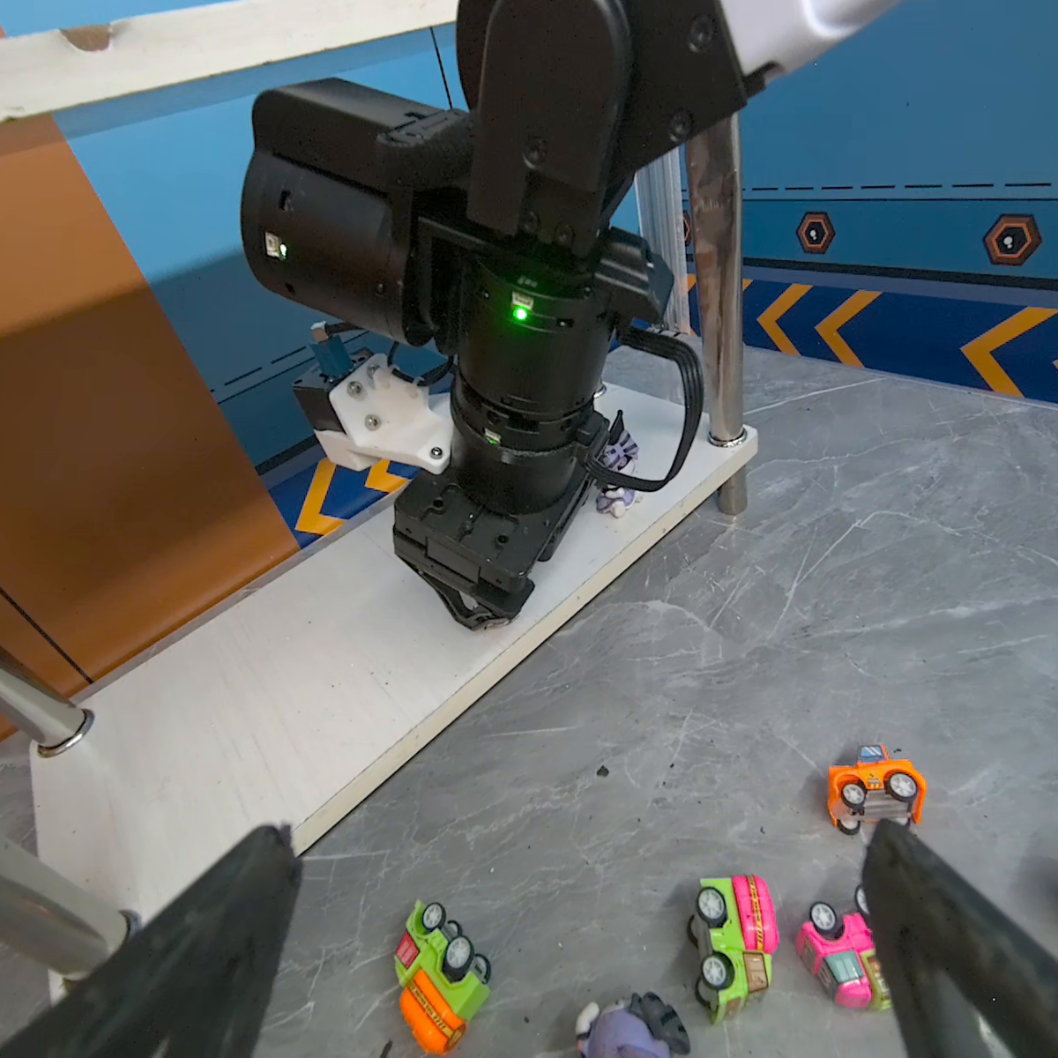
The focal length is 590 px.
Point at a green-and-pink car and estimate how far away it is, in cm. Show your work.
Location: (736, 945)
Opposite edges: (697, 952), (778, 944)
Apparent size = √((778 − 697)² + (952 − 944)²) = 81 px
Real size ≈ 3.5 cm
Distance from the camera = focal length × real size / apparent size = 590 × 3.5 / 81 = 25.5 cm
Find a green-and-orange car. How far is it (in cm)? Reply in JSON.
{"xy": [442, 974], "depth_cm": 26.5}
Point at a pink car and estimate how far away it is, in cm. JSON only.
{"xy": [841, 961], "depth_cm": 24.2}
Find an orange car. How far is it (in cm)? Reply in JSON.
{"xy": [874, 792], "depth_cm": 28.8}
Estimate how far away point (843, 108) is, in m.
0.607
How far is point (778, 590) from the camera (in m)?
0.431
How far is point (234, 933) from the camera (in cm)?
8.0
